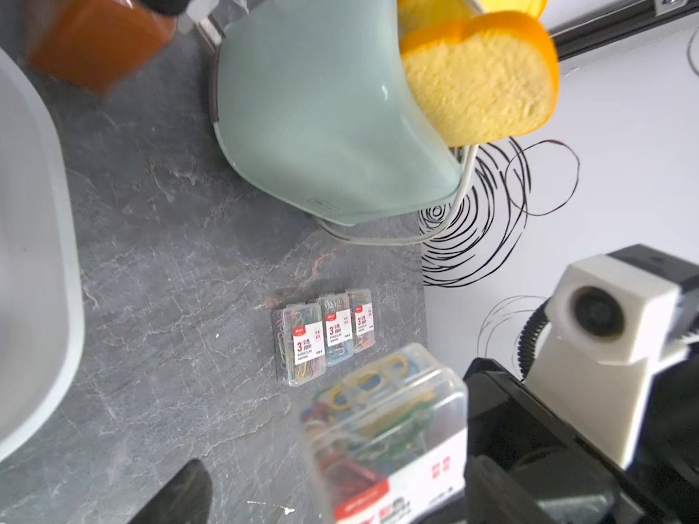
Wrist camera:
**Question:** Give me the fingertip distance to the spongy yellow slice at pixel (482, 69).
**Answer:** 0.224 m

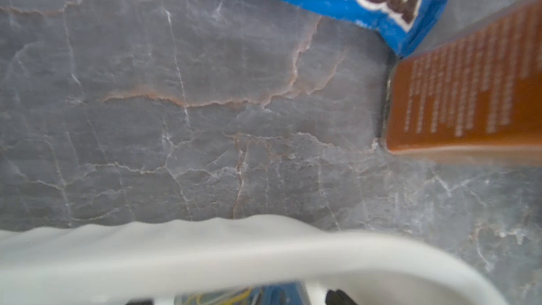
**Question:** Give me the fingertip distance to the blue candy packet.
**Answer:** 0.130 m

